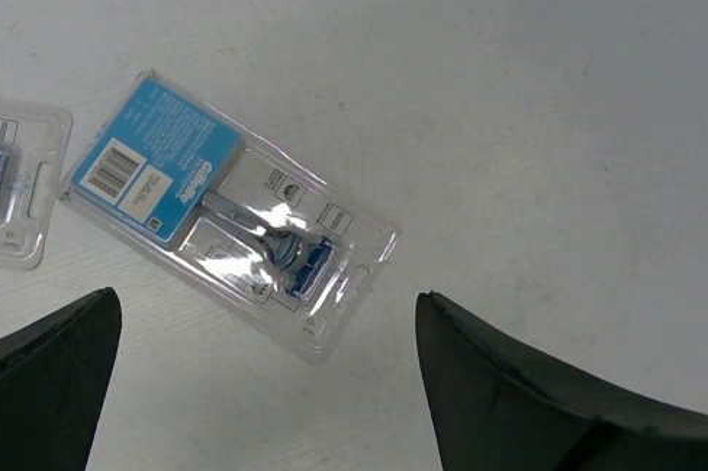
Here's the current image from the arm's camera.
If this photo were rotated 90 degrees counterclockwise, would the barcode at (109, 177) end up nearer the top or bottom?
Answer:
bottom
From the camera's view, which side of the gripper is the blue printed card at (164, 148) on, left or right?
Answer:
left
Suppose the image is cut down the middle and the two halves trade places. Would the barcode then sit in the right-hand half?
Answer:
yes
